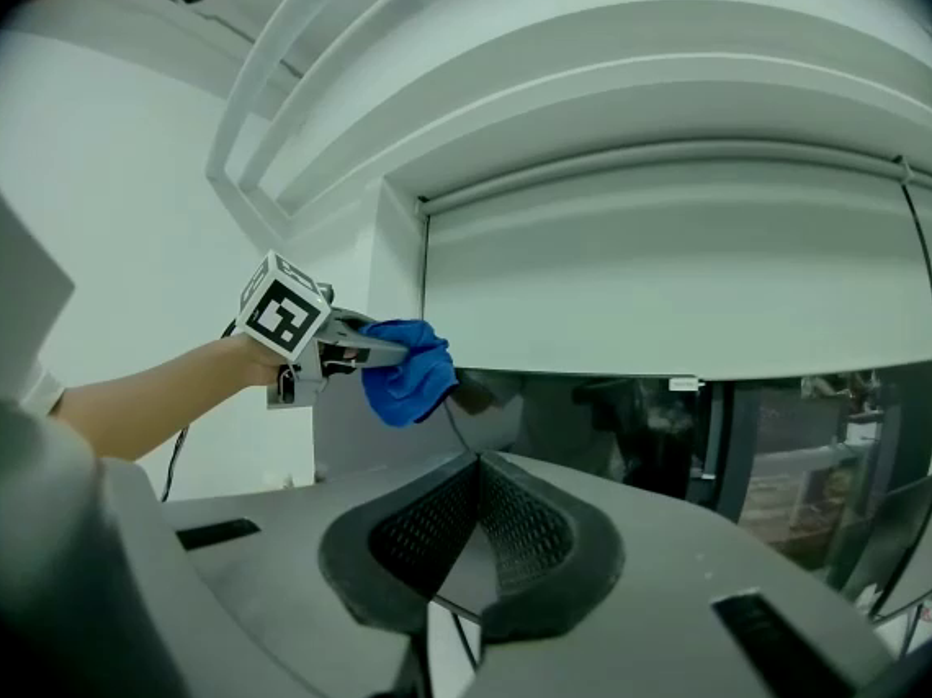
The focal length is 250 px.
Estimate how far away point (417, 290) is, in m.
0.84
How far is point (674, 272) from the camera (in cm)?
48.6
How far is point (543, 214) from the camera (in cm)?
65.7
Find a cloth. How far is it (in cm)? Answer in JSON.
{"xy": [407, 373], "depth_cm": 30.5}
